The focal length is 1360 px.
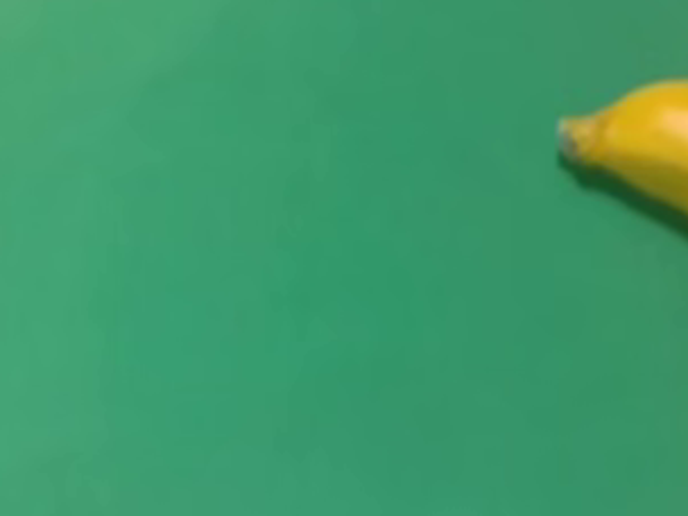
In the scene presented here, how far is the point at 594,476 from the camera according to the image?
35.3 centimetres

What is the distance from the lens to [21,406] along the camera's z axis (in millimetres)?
341

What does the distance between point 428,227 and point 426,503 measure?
0.262 feet

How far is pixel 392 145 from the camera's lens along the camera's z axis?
39.1 centimetres

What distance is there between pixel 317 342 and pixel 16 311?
79 millimetres

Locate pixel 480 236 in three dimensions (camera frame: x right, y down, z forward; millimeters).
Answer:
(38, -6, 382)

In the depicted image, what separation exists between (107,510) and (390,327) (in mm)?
89

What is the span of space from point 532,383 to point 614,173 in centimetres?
7.3

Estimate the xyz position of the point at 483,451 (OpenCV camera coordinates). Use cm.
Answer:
(3.6, 5.0, 35.2)

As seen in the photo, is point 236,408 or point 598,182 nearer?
point 236,408

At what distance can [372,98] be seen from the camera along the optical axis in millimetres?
398

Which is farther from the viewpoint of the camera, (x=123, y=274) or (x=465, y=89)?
(x=465, y=89)

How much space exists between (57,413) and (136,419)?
0.020 meters

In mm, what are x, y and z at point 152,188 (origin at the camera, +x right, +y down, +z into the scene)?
(-52, -19, 374)

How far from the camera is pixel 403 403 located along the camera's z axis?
0.355 m

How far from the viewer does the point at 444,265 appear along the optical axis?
376mm

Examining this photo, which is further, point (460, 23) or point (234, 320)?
point (460, 23)

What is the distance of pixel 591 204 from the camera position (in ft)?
1.283

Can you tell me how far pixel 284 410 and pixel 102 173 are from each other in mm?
84

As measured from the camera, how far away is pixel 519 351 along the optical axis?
367 millimetres

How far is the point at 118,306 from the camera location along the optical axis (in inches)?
14.06
